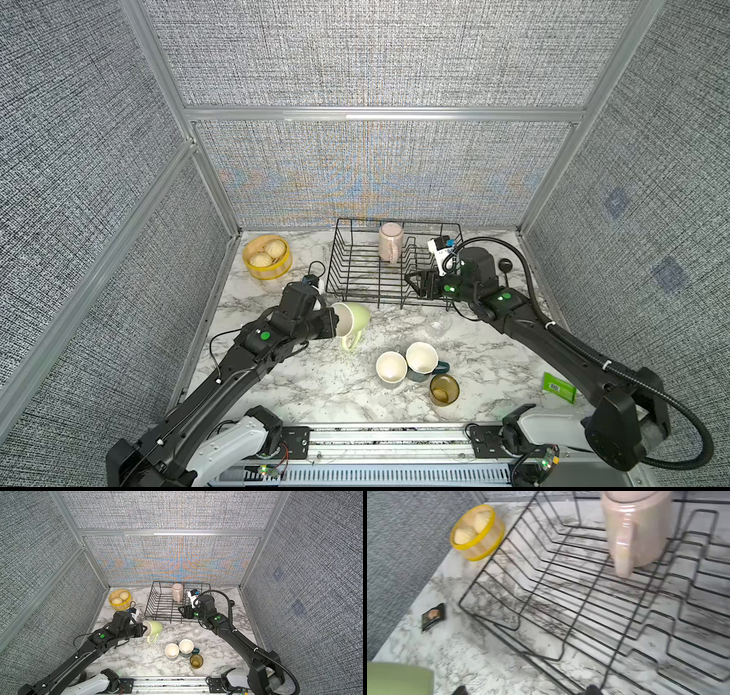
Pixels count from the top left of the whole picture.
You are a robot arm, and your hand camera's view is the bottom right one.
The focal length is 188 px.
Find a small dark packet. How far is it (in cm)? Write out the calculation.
Position in the image: (433, 616)
Opposite edges: (421, 624), (445, 609)
Span in pixels = √((445 − 421)² + (624 − 609)²) = 28 px
Actual span ≈ 7.9 cm
Depth = focal length × actual span ÷ span in pixels = 188 × 7.9 ÷ 28 = 53.0 cm
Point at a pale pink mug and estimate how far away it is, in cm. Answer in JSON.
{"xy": [639, 521], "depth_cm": 24.2}
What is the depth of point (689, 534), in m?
0.329
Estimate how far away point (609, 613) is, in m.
0.331
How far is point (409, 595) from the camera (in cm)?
68.9
